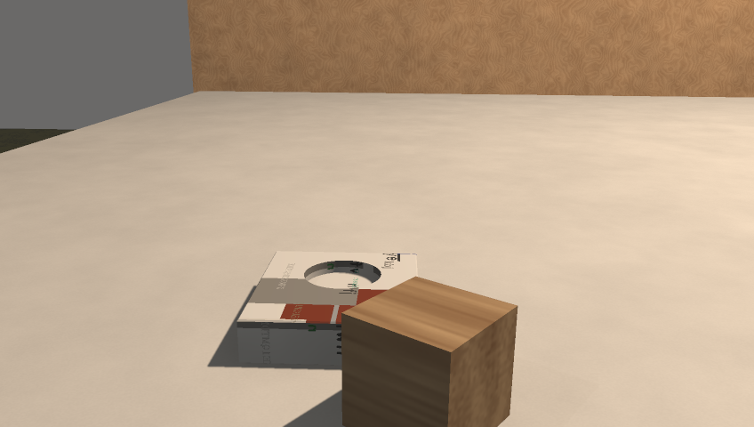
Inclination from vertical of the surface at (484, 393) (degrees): 0
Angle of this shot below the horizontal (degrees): 16
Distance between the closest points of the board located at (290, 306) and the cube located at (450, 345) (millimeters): 6
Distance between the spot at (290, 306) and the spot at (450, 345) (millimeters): 84
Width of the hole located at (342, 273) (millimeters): 31
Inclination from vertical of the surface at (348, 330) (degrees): 0
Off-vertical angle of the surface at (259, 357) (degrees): 0
